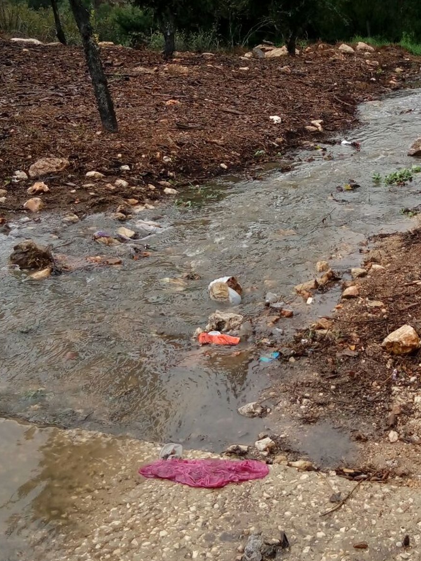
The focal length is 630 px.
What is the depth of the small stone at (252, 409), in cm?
319.7
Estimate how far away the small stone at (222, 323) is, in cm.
398.6
